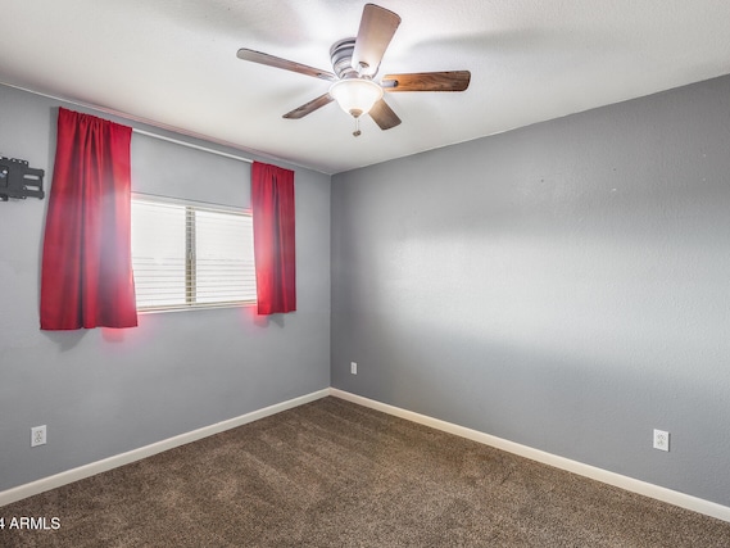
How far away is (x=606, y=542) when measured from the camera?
6.21 feet

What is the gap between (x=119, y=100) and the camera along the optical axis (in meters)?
2.50

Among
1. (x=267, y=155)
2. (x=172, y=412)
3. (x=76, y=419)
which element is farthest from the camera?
(x=267, y=155)

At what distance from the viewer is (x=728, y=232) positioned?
6.70ft

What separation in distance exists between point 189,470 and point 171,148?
2.35 m

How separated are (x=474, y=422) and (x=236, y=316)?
7.26 ft

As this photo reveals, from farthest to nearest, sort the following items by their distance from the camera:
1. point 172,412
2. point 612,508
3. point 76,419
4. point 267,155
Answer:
point 267,155 > point 172,412 > point 76,419 > point 612,508

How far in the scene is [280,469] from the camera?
8.69ft

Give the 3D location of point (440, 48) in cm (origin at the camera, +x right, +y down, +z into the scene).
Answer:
(38, -112, 188)

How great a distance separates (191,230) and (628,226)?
10.4 ft

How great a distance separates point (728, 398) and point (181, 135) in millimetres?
4007

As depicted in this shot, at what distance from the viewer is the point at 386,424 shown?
3407mm

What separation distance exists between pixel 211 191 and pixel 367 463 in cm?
246

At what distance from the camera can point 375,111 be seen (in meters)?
2.05

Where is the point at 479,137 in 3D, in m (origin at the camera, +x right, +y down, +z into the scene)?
(0.92, -1.10, 3.04)

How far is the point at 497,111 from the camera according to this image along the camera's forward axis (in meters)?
2.55

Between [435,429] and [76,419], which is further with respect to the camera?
[435,429]

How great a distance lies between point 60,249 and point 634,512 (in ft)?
12.3

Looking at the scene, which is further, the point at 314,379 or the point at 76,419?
the point at 314,379

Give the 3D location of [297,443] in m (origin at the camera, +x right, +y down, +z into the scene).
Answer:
(-0.53, 1.34, 3.04)

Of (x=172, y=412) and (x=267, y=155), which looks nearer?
(x=172, y=412)

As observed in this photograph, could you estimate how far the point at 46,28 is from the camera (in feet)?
5.91

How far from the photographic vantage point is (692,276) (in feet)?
7.03
